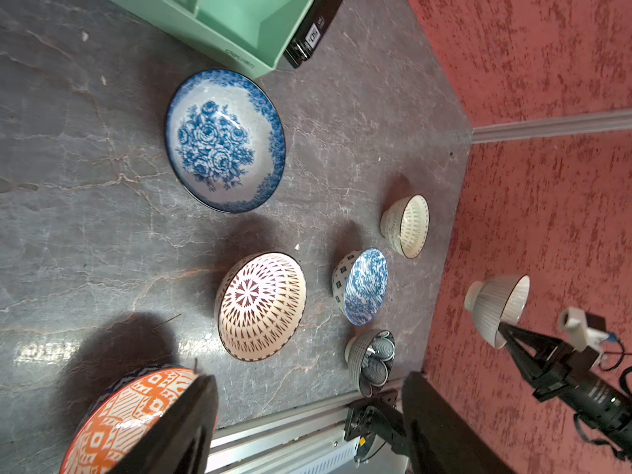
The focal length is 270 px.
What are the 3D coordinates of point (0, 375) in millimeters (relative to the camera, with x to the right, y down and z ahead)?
(-236, 97, 192)

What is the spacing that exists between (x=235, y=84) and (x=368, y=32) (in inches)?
12.14

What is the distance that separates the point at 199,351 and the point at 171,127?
0.224m

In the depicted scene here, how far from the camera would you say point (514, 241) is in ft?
2.517

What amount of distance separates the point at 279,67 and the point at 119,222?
24.3 centimetres

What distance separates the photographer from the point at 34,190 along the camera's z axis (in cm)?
19.2

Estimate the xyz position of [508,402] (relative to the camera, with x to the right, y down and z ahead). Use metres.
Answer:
(0.497, 0.401, 0.707)

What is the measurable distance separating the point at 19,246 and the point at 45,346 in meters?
0.078

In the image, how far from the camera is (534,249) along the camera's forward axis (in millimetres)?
733

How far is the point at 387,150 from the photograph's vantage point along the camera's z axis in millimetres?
523

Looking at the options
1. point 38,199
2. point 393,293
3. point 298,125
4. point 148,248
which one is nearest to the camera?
point 38,199

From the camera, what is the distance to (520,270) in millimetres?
745

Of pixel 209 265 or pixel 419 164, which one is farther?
pixel 419 164

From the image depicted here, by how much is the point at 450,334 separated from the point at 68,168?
923mm

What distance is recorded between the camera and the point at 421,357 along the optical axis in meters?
0.790

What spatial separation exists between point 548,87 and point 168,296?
0.895 metres

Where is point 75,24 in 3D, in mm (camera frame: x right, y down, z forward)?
(-183, -152, 196)

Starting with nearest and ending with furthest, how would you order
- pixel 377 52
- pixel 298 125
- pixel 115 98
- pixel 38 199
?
pixel 38 199
pixel 115 98
pixel 298 125
pixel 377 52

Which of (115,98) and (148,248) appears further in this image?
(148,248)

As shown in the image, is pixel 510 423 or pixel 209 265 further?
pixel 510 423

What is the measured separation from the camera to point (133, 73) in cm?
22.5

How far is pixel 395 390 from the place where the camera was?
0.686 meters

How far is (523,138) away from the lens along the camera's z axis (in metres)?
0.800
